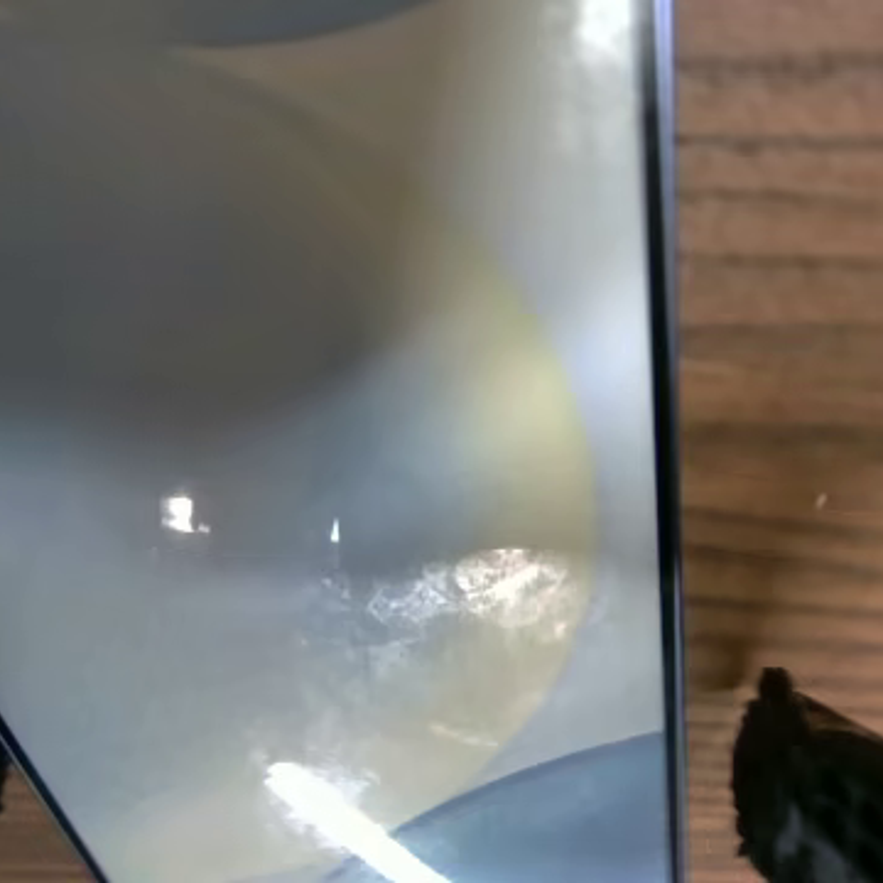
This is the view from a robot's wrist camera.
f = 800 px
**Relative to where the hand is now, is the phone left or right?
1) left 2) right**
1) left

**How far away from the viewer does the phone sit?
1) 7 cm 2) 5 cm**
1) 7 cm

